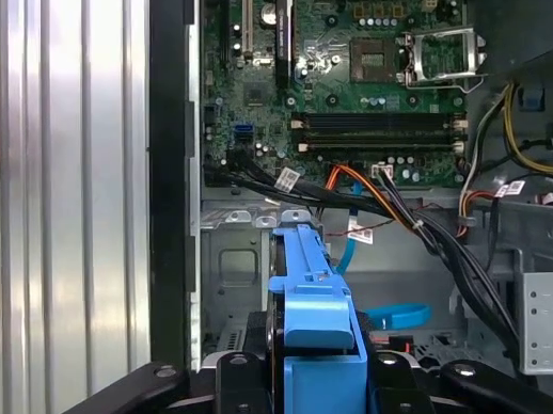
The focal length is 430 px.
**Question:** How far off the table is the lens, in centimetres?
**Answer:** 41.4 cm

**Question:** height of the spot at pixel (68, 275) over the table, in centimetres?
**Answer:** 0.0 cm

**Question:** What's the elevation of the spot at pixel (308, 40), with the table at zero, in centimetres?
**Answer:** 1.5 cm

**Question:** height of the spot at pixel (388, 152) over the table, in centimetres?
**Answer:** 2.5 cm

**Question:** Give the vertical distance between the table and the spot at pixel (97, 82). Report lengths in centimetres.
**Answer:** 0.0 cm

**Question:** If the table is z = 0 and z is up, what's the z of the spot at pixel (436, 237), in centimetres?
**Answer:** 7.3 cm

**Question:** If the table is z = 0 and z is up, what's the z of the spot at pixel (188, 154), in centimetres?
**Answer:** 17.3 cm

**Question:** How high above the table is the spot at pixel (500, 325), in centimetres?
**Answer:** 12.6 cm

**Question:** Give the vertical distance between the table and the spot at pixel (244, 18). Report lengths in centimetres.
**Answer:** 3.1 cm

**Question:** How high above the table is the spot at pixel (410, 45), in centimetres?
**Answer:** 1.9 cm

